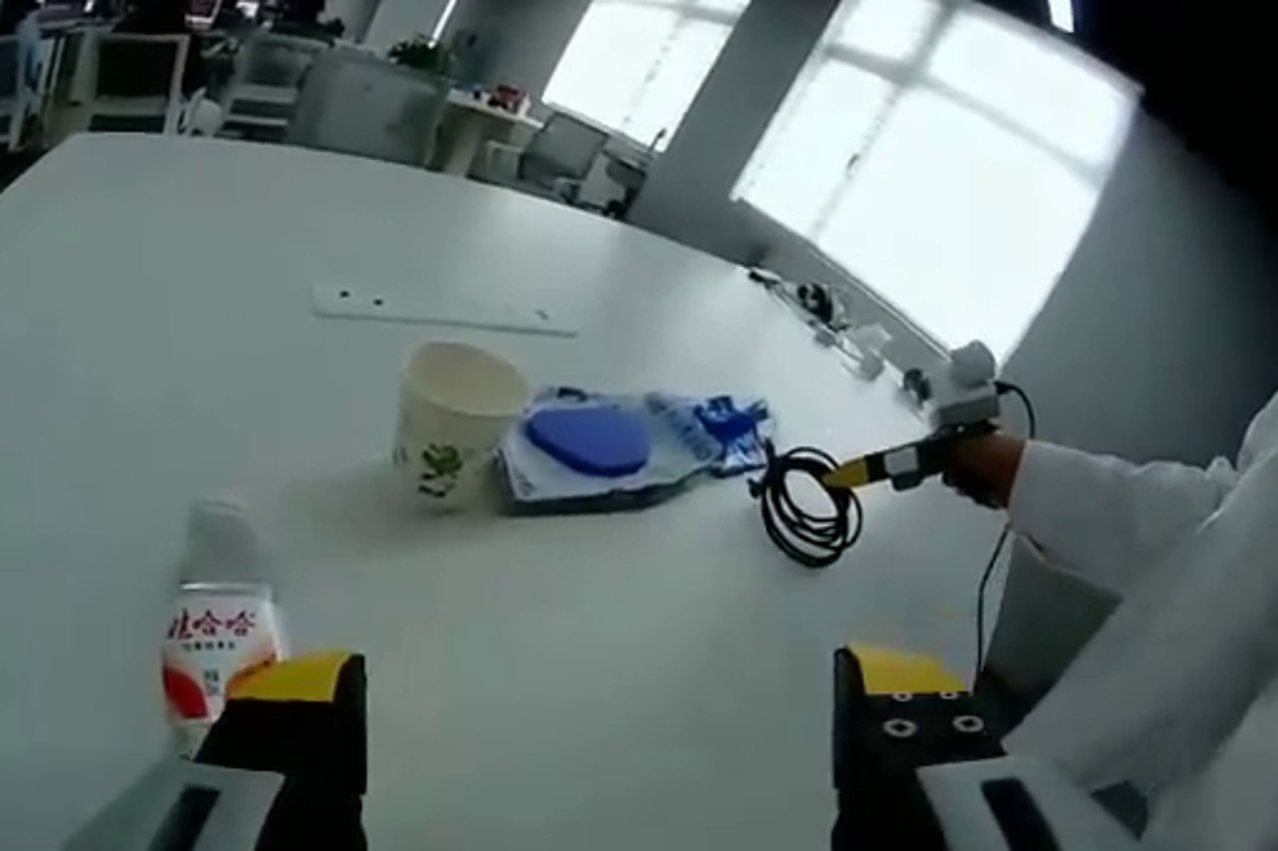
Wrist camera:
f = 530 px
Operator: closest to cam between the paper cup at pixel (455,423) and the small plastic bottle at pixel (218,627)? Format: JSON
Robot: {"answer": "small plastic bottle"}
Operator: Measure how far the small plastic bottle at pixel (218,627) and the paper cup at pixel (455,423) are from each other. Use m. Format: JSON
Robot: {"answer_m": 0.151}
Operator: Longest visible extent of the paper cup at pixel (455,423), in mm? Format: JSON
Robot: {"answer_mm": 91}
